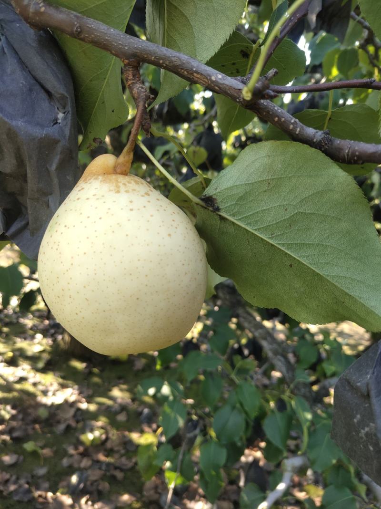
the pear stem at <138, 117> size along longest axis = 2 inches.
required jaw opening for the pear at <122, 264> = 3 inches.
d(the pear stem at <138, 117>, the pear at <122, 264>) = 3 inches.
